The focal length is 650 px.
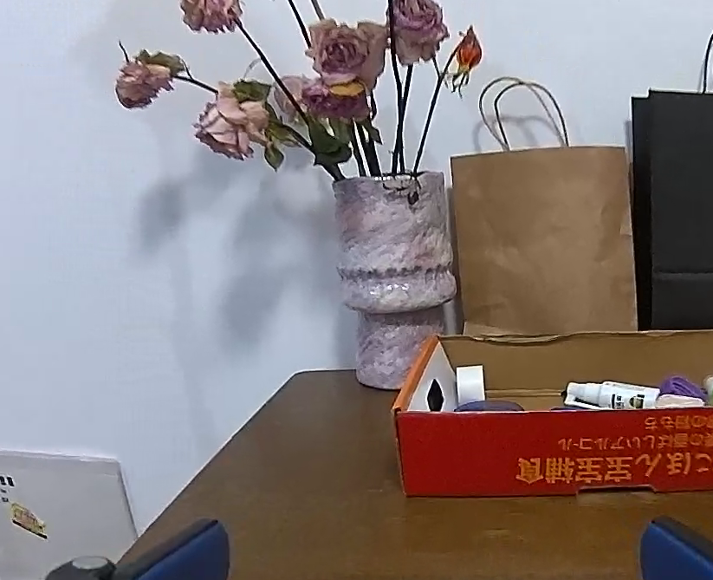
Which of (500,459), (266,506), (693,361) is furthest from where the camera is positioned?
(693,361)

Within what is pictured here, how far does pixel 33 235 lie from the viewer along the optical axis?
954 millimetres

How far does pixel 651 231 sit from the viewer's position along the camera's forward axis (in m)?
0.638

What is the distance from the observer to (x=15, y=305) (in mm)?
990

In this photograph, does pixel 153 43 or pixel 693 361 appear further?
pixel 153 43

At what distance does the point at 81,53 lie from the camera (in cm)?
87.8

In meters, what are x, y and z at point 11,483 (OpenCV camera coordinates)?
(-0.664, 0.340, 1.061)

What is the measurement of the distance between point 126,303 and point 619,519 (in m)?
0.764

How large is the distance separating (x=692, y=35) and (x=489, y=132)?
11.47 inches

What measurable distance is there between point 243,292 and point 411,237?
0.296m

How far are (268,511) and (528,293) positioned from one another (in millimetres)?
399

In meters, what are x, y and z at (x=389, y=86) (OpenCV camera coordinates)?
(0.037, -0.258, 0.790)

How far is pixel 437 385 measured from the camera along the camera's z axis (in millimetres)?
606

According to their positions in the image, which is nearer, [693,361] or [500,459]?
[500,459]

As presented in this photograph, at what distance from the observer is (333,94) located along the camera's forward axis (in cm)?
59.6

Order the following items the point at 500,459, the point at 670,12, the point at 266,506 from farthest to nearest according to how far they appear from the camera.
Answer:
the point at 670,12 > the point at 266,506 > the point at 500,459

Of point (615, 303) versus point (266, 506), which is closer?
point (266, 506)

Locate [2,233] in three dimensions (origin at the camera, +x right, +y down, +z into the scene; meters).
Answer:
(-0.596, -0.108, 0.968)

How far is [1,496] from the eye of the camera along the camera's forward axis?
1.076m

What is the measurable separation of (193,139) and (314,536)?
0.605 meters

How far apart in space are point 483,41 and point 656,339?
0.414 metres

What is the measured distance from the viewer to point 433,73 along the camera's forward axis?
2.537 ft

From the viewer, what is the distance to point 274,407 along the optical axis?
0.712 metres
